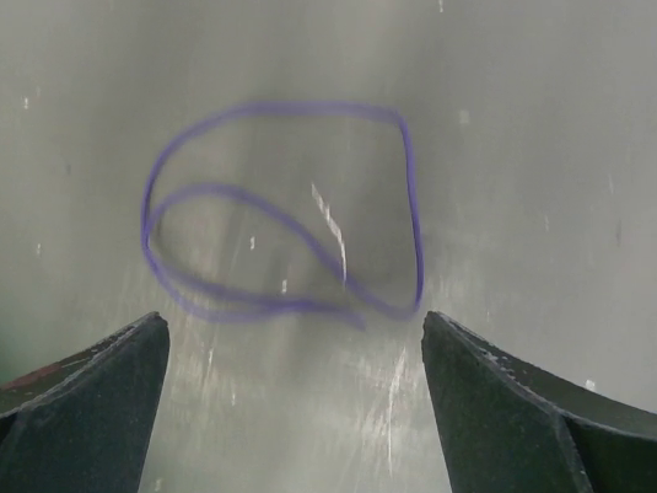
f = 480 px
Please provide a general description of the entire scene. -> A thin purple cord lies in a loose, looping shape on a grey surface marked with pale scratches and flecks. Two dark gripper fingers extend into the view from the lower left and lower right corners.
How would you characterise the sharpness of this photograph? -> The image is somewhat soft and blurry.
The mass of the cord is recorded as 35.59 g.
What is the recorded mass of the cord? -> The recorded mass of the cord is 35.59 g.
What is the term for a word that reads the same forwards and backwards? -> A palindrome
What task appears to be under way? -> Possibly manipulating a cord
Please report the distance between the lens and the grey table seen at (553,81). (in inches) Tell me briefly. -> Approximately 7.0 inches.
